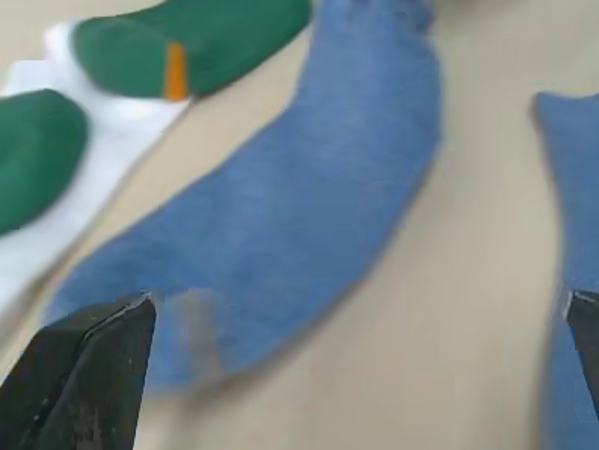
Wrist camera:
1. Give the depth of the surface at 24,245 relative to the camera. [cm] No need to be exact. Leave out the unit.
21
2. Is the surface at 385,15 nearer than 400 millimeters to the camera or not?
yep
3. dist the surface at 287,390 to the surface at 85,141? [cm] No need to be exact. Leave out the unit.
14
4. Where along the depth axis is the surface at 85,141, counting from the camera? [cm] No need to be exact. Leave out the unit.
24
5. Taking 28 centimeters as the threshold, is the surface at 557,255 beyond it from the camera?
nope
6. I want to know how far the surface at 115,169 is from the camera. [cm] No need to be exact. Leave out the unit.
23
